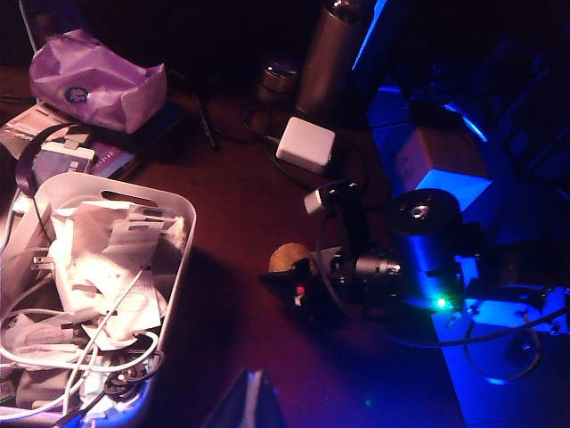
1. If you measured straight from point x=173, y=273 to point x=109, y=43 with a ruler, what would you get? (in millimeters)
445 mm
2. Please tell me the depth of point x=494, y=198 as seen from the camera. (in millimeters)
1941 mm
3. Camera distance of point x=513, y=206? (in millimeters)
1942 mm
4. Report the depth value at point x=338, y=278. (in millimeters)
409 mm
